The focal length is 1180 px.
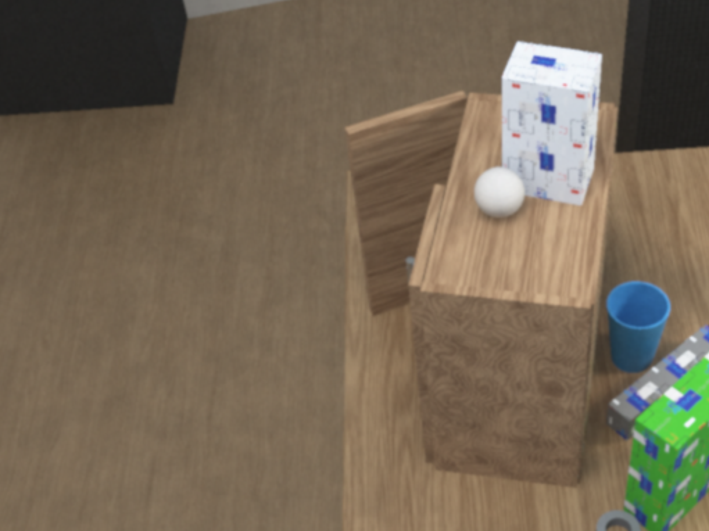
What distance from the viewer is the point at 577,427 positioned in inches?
54.98

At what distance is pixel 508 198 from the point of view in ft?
4.265

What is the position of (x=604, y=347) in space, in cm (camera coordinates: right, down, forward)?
(35.2, 11.5, 164.2)

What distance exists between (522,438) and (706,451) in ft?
0.726

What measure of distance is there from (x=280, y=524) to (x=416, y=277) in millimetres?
1381

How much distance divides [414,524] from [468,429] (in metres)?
0.145

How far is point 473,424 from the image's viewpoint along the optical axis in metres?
1.439

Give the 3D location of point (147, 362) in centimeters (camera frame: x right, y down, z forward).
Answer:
(-49.9, 23.5, 288.2)

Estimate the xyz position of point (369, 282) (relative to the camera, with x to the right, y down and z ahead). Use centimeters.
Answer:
(2.2, 2.4, 166.5)

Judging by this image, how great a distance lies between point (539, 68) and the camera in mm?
1248

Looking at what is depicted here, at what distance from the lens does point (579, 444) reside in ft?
4.663

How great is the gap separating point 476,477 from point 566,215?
0.391 metres

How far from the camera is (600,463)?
1514mm

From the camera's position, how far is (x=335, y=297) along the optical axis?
2965mm

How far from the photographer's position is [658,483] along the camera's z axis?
4.451 ft

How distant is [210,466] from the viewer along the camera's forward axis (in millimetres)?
2659
